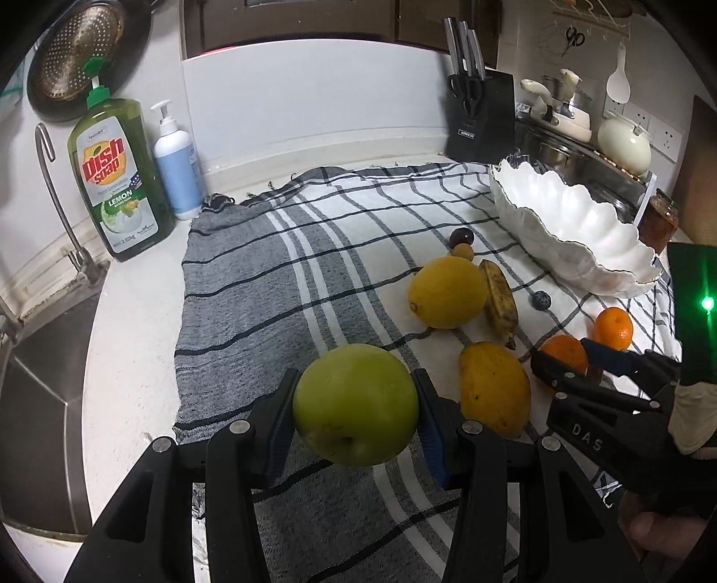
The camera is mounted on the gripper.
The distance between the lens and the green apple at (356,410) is 8 cm.
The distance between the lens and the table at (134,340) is 20 cm.
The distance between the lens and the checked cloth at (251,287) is 25 cm.
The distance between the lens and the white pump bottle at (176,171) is 29 cm.
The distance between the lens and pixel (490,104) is 38 cm.
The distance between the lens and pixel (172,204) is 32 cm.
